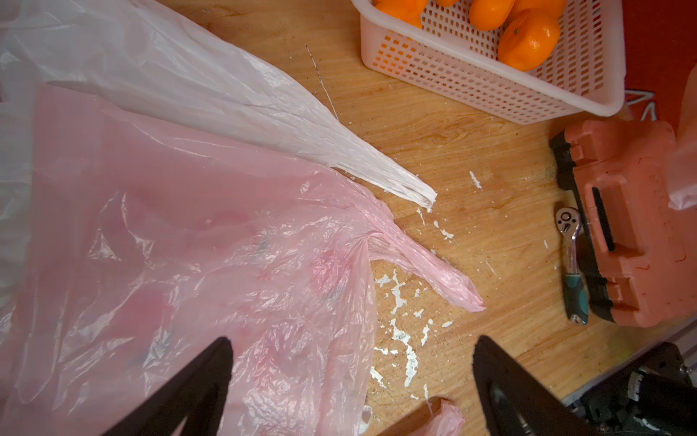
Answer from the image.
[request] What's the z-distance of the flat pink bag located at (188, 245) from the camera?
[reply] 21.1 cm.
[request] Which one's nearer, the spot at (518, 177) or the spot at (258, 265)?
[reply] The spot at (258, 265).
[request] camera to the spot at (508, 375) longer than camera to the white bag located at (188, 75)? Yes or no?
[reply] No.
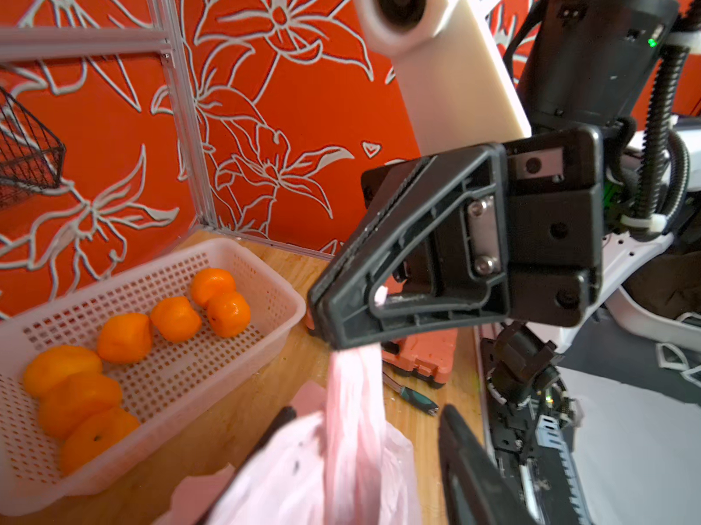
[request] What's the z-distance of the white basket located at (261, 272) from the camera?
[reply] 55.2 cm.
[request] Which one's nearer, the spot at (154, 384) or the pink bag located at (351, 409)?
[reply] The pink bag located at (351, 409).
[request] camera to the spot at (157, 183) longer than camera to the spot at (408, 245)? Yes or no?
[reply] Yes.
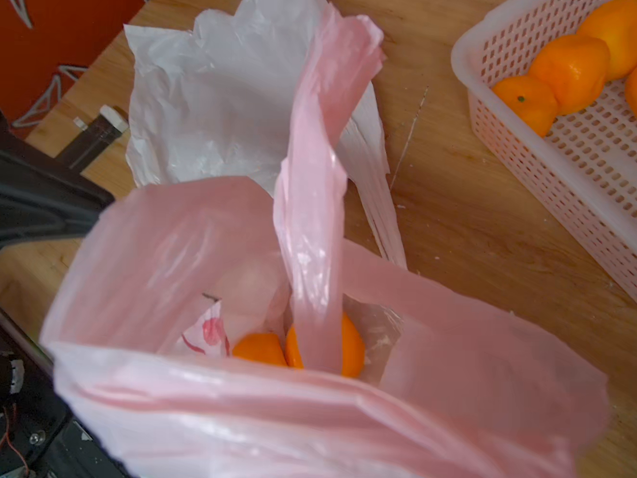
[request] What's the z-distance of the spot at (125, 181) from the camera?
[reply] 47.2 cm.
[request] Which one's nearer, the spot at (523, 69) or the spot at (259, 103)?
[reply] The spot at (523, 69).
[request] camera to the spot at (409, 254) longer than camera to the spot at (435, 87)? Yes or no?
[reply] No.
